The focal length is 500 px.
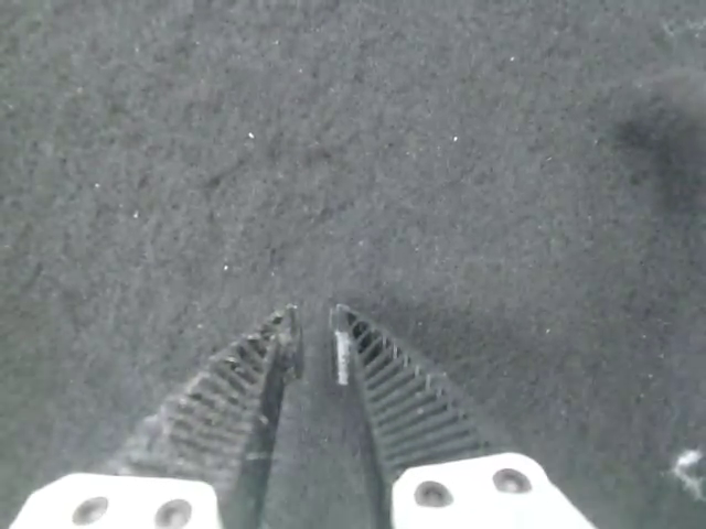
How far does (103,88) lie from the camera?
0.464ft

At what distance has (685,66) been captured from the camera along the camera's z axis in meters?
0.146

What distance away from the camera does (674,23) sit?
0.147 metres

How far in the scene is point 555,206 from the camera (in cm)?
14.4

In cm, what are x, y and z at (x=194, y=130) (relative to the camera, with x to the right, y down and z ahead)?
(-4.3, -3.6, 14.2)

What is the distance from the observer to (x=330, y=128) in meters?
0.143

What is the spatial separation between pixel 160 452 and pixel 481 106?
0.393 ft

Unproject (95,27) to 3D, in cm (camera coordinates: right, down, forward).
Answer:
(-7.1, -6.5, 14.2)

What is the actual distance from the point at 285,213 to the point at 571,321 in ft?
0.284

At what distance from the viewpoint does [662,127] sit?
145 millimetres

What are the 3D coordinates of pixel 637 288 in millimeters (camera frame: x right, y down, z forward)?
(82, 9, 143)

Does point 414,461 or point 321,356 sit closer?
point 414,461

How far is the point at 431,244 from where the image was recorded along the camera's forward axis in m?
0.142

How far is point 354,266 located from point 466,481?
0.074m

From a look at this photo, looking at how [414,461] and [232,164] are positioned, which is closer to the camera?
[414,461]

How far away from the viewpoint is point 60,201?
0.140 metres

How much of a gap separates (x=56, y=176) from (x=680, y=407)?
187 mm

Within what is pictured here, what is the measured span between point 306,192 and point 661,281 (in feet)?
0.342

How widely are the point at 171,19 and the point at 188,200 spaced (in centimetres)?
5.2

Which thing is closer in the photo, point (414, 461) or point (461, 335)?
point (414, 461)

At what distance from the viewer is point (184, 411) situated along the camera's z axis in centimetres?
9.1
